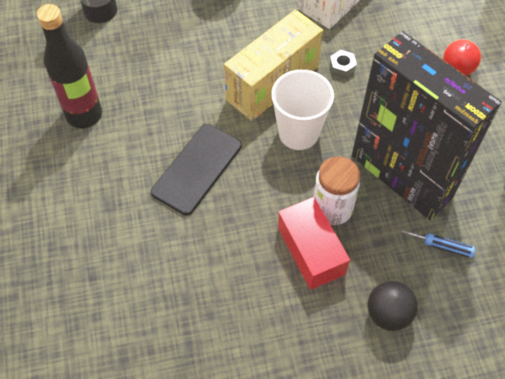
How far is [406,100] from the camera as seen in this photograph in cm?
91.5

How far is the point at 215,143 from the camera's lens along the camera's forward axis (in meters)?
1.12

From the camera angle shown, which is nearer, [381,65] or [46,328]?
[381,65]

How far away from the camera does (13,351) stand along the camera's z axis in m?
0.96

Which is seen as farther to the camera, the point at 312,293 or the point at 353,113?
the point at 353,113

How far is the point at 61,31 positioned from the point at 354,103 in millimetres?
475

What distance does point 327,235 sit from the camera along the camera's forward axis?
992 mm

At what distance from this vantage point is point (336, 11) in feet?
4.01

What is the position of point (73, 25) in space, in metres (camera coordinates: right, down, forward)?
(-0.313, -0.287, 1.250)

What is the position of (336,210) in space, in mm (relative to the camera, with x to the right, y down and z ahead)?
(119, 30, 1010)

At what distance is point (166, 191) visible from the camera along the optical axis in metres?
1.08

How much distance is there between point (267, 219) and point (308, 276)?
11.7cm

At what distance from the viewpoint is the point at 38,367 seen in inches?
37.54

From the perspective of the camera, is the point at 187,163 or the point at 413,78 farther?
the point at 187,163

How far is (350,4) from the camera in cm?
125.5

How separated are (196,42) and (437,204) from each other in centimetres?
50.3

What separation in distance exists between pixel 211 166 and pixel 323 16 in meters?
0.35
